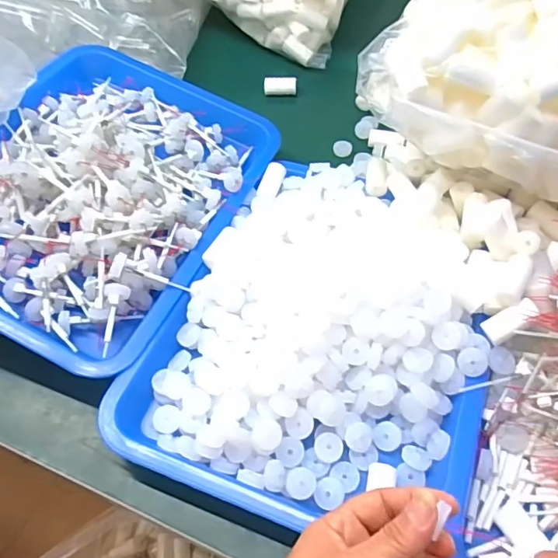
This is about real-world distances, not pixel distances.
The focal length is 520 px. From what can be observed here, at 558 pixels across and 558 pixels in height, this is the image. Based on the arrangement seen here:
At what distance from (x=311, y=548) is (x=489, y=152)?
328 millimetres

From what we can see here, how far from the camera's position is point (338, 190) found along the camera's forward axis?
50.2 cm

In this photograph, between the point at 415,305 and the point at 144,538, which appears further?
the point at 144,538

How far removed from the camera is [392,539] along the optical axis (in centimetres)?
26.4

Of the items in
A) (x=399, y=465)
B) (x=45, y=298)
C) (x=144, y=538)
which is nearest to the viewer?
(x=399, y=465)

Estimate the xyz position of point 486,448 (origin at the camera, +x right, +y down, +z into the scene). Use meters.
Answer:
(0.152, 0.124, 0.379)

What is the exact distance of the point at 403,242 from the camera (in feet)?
1.475

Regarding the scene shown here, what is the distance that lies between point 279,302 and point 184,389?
0.100 m

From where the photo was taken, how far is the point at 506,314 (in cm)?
38.8

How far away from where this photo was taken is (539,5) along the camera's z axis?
0.381 metres

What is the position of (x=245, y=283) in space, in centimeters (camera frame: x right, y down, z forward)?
(-2.8, 0.4, 43.4)

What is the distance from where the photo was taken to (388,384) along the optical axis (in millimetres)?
384

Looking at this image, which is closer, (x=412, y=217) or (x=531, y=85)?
(x=531, y=85)

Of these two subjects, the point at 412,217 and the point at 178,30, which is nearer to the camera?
the point at 412,217

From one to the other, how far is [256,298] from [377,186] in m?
0.168

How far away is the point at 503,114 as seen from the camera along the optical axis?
0.383 metres

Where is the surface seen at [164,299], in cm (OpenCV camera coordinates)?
(-9.6, 1.7, 43.5)

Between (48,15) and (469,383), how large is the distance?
1.951ft

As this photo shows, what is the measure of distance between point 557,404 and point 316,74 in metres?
0.509

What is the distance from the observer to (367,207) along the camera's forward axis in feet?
1.583

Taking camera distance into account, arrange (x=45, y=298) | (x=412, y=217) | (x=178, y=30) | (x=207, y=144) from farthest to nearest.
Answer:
(x=178, y=30), (x=207, y=144), (x=412, y=217), (x=45, y=298)

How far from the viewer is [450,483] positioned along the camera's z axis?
340 mm

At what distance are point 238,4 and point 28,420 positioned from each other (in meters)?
0.570
